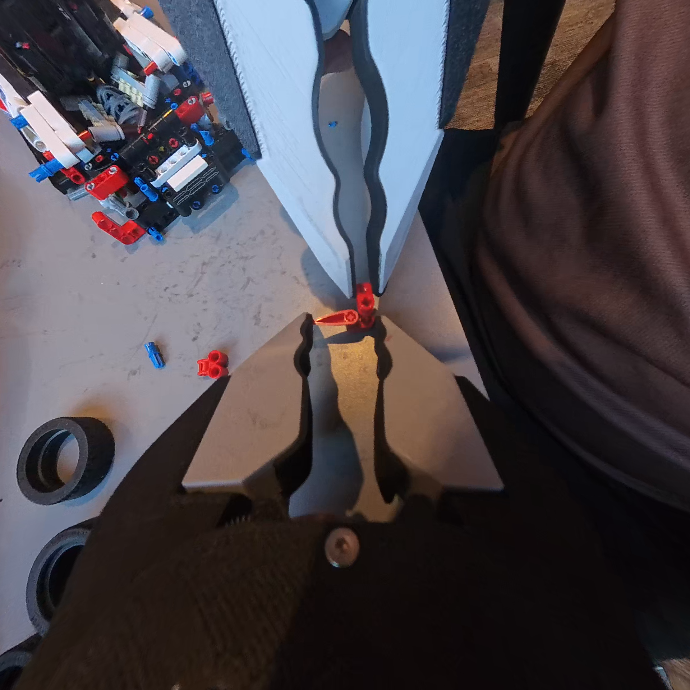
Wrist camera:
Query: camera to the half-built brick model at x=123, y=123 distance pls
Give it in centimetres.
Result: ~18.0 cm
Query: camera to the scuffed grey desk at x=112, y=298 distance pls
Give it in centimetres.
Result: ~18.5 cm
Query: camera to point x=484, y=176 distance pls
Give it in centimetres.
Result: ~26.4 cm
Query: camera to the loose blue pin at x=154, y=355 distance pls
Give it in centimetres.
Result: ~16.5 cm
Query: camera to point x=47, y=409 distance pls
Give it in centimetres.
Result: ~17.2 cm
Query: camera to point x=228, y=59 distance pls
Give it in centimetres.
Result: ~8.1 cm
